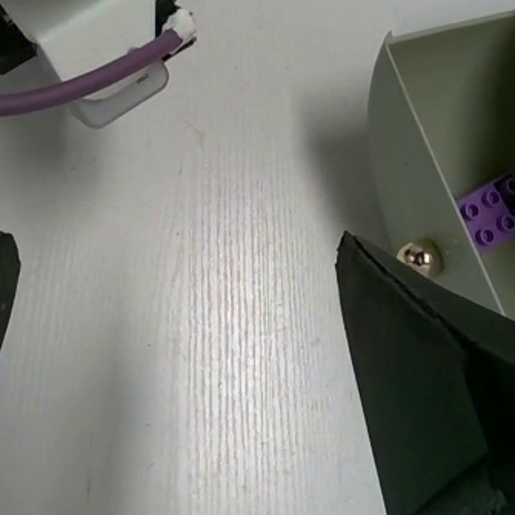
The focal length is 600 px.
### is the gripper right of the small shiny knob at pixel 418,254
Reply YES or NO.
NO

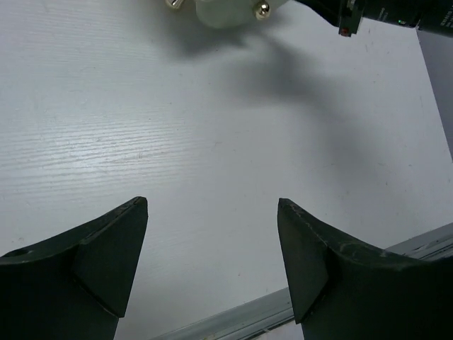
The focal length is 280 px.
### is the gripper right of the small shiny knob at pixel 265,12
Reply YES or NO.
NO

